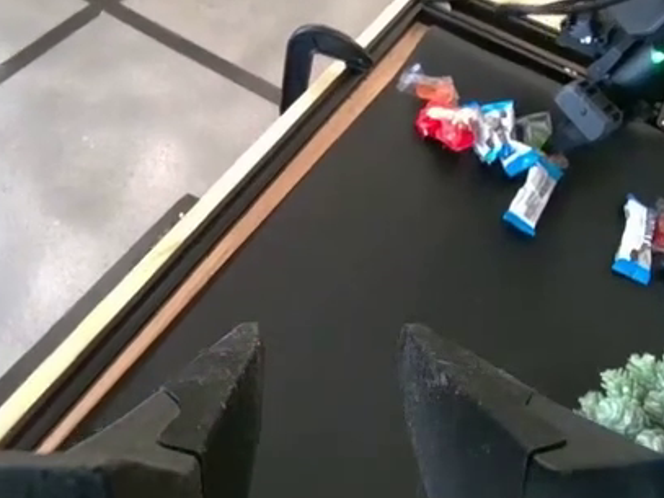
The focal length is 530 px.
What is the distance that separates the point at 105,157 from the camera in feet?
5.213

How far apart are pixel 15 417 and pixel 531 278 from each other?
0.451 meters

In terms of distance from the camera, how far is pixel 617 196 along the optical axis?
1.877 ft

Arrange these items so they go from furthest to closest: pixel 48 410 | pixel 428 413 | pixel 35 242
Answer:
pixel 35 242 > pixel 48 410 > pixel 428 413

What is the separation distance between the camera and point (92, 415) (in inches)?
15.28

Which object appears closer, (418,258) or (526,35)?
(418,258)

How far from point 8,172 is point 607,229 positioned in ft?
5.229

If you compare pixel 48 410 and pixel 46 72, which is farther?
pixel 46 72

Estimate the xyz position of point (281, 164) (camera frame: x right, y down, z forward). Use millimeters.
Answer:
(-52, -85, 529)

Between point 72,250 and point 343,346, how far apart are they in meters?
1.209

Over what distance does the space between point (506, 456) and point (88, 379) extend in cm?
39.9

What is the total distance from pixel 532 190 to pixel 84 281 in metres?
1.198

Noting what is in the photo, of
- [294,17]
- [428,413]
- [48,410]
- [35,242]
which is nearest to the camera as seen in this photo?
[428,413]

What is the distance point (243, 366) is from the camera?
0.081m

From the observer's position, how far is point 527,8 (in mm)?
653

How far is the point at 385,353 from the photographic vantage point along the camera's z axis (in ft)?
1.474

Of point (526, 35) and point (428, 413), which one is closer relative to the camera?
point (428, 413)

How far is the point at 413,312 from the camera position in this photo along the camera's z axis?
0.472 meters

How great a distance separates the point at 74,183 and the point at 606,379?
1.528m

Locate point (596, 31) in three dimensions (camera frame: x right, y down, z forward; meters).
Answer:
(0.235, -0.194, 0.493)

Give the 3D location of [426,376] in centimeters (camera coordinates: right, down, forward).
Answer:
(1.6, 2.2, 9.1)

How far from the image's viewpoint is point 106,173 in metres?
1.556

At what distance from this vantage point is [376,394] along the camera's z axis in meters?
0.429
